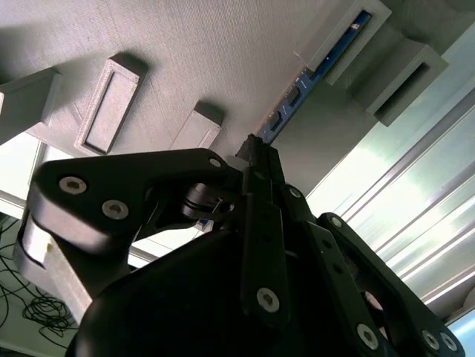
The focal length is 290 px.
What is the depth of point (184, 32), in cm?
14.3
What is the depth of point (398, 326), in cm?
8.2
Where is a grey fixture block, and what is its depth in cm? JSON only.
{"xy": [122, 76], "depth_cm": 14.5}
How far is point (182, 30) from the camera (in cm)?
14.2
